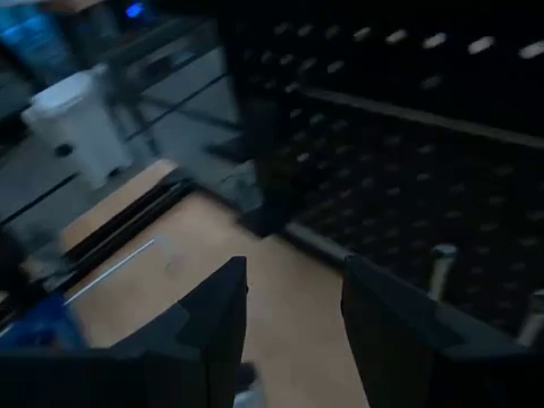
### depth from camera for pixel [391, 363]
Estimated at 7.3 cm.

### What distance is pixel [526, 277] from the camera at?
Its depth is about 34.8 cm.

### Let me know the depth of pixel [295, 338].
Roughly 50.3 cm from the viewpoint.

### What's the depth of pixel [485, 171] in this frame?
That's 31.5 cm.

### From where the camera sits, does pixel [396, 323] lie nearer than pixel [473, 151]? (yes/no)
Yes

